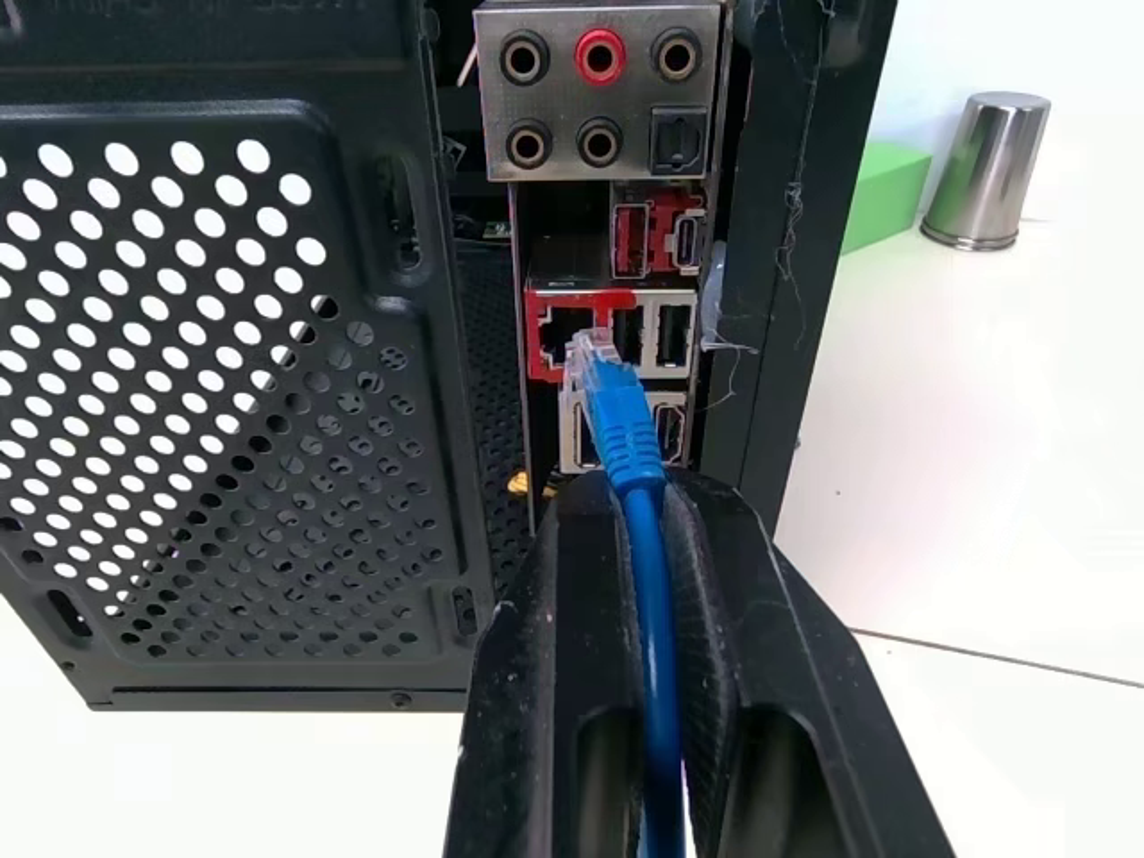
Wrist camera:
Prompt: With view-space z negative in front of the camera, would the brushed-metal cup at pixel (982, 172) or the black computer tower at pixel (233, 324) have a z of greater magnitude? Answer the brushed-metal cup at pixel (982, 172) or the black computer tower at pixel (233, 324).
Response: the brushed-metal cup

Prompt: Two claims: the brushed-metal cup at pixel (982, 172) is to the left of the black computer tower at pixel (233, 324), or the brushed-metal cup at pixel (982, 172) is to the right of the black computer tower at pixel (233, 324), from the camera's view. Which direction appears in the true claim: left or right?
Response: right

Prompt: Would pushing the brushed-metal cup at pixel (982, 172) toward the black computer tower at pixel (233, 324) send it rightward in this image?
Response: no

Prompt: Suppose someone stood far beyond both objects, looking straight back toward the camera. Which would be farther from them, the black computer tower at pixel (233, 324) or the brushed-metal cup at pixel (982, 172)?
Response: the black computer tower

